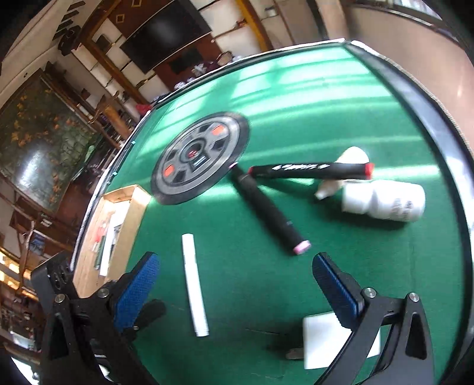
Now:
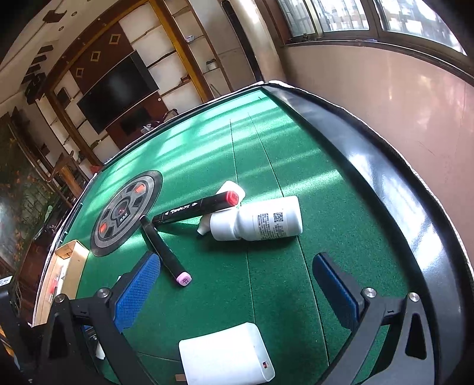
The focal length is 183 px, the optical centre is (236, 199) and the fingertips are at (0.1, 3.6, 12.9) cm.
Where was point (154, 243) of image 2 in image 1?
[253, 198]
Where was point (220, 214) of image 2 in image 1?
[352, 185]
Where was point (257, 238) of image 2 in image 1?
[384, 217]
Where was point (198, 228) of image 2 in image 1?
[316, 191]
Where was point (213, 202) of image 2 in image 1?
[348, 171]
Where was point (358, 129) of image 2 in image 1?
[451, 129]
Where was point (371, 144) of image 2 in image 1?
[461, 151]
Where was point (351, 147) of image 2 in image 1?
[447, 147]
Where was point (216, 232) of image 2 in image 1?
[347, 204]
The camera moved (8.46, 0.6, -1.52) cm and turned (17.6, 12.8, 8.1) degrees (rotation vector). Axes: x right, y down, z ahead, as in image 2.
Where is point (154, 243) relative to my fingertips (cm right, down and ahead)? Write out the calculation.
In image 1: (253, 198)
Lens distortion: too large to triangulate
Depth ≈ 20.2 cm
Right of the camera ≈ -10.0 cm
Down from the camera ≈ 5.3 cm
Offset = (right, down, depth) - fingertips = (-10.0, 5.3, 20.2) - (0.1, 3.6, 12.9) = (-10.1, 1.7, 7.3) cm
Between the fingers? no
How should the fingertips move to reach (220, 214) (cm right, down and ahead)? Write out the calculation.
In image 1: (352, 185)
Lens distortion: too large to triangulate
Depth ≈ 16.4 cm
Right of the camera = (x - centre x) · depth / focal length = (220 - 236) · 16.4 / 183 = -1.4 cm
Down from the camera = (y - centre y) · depth / focal length = (214 - 199) · 16.4 / 183 = 1.3 cm
Offset = (right, down, depth) - fingertips = (-1.4, 1.3, 16.4) - (0.1, 3.6, 12.9) = (-1.5, -2.3, 3.5) cm
Between the fingers? no
